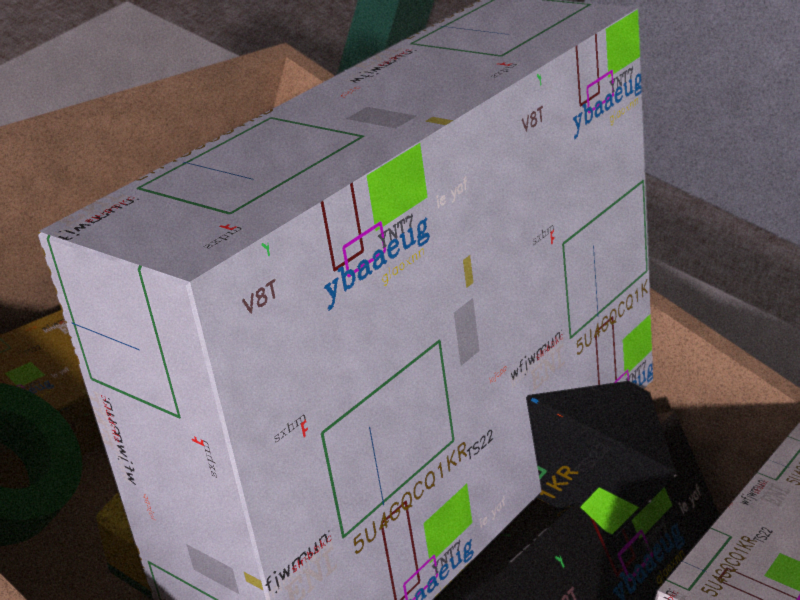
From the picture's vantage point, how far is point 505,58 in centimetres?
38.2

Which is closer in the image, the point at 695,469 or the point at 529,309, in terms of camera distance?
the point at 529,309

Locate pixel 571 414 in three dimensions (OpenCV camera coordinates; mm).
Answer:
(58, 38, 417)

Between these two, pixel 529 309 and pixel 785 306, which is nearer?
pixel 529 309

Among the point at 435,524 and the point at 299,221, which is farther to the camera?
the point at 435,524

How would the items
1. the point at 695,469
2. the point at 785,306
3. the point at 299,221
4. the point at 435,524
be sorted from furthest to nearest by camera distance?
the point at 785,306, the point at 695,469, the point at 435,524, the point at 299,221

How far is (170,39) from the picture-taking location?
31.88 inches

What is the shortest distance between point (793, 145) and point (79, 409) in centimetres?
176.5

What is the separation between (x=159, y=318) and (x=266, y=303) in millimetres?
26

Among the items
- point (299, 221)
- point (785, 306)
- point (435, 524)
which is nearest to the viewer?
point (299, 221)

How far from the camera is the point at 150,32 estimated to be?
809 mm

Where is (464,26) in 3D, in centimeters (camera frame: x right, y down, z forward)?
(2.2, -9.1, 41.5)

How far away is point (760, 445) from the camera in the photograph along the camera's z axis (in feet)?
1.633

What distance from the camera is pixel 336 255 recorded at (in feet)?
1.049

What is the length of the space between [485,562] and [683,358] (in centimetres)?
14.0

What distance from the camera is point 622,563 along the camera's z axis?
0.446m

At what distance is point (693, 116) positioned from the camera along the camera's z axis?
209.2 centimetres

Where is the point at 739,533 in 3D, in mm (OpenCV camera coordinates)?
(101, 70, 370)

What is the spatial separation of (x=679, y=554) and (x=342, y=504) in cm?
17.9

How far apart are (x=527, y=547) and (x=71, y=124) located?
0.242 meters

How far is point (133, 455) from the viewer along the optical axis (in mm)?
342

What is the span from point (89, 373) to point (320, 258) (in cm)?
7.4

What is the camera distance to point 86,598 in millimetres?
462
